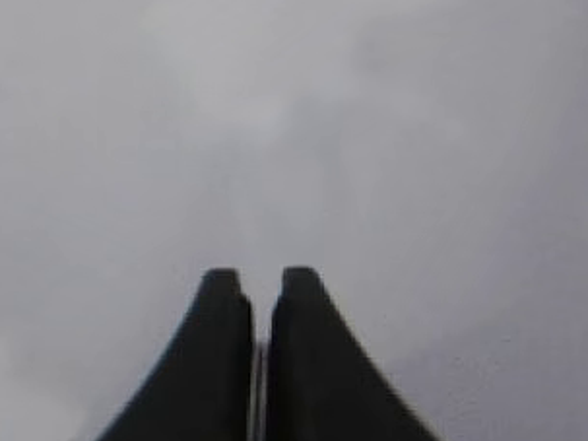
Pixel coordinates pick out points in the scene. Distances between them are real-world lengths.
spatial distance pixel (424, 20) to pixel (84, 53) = 5 inches
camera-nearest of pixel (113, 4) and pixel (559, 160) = pixel (559, 160)
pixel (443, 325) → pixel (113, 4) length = 7 inches
